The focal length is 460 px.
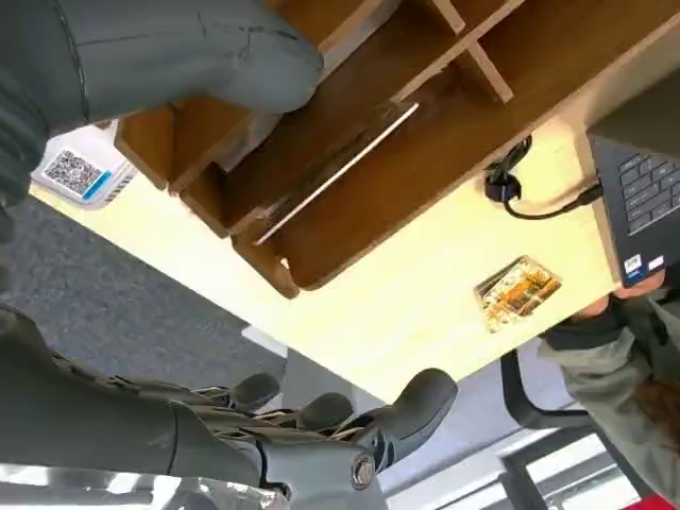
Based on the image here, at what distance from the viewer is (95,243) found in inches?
45.79

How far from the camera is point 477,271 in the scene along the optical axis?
42.9cm

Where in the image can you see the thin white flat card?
[342,171]

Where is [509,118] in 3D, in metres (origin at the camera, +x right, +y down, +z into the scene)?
(0.053, -0.043, 0.146)

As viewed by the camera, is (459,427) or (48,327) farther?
(459,427)

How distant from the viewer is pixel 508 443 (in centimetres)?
303.4

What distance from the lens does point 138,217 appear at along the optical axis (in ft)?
0.926

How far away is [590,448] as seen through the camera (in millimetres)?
3095

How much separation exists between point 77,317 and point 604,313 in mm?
1320

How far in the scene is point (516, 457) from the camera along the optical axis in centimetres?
312.8

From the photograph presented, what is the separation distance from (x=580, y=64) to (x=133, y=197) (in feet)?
0.780

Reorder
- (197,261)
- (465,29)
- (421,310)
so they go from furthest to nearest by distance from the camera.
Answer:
(421,310)
(197,261)
(465,29)

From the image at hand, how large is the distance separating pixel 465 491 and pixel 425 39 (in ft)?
11.564

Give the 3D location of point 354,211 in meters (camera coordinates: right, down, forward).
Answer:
(0.005, -0.016, 0.170)

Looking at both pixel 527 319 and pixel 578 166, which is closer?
pixel 578 166

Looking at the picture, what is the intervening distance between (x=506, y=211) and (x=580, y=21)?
9.61 inches

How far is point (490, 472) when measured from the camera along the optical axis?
3.135 m

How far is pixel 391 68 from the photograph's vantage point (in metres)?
0.151
